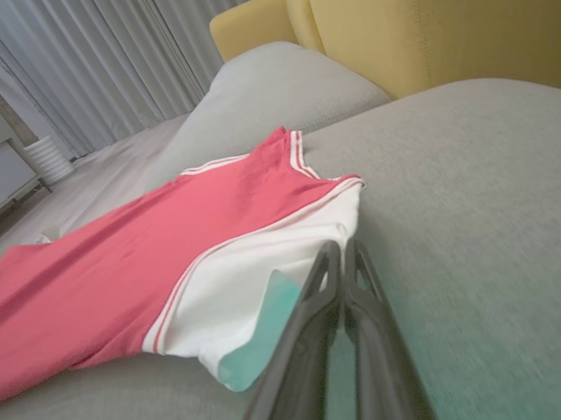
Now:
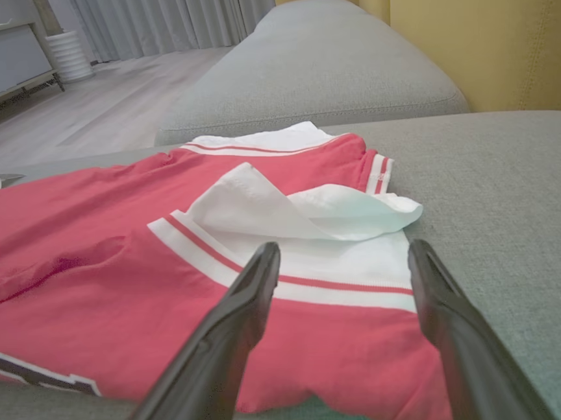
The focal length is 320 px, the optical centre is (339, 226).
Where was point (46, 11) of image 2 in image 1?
[18, 125]
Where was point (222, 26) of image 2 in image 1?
[182, 95]
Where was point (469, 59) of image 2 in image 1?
[383, 63]
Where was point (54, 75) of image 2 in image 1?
[40, 180]
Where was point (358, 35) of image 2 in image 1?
[293, 70]
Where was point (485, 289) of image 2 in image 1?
[366, 205]
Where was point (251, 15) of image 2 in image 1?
[205, 77]
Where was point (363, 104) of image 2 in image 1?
[304, 123]
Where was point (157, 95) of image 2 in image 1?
[138, 171]
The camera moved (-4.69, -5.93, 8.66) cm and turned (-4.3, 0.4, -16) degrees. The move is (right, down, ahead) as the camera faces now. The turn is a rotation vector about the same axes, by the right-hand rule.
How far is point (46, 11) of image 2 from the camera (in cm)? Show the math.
Same point in image 1: (18, 125)
Lens distortion: too large to triangulate
Estimated depth ≈ 243.1 cm
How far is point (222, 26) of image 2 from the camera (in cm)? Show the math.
Same point in image 1: (182, 95)
Lens distortion: small
With the camera's turn undone = (182, 95) rotated by (4.3, -0.4, 16) degrees = (220, 25)
Shift in x = 220 − 222 = -2 px, too small to triangulate
Estimated depth ≈ 300.9 cm
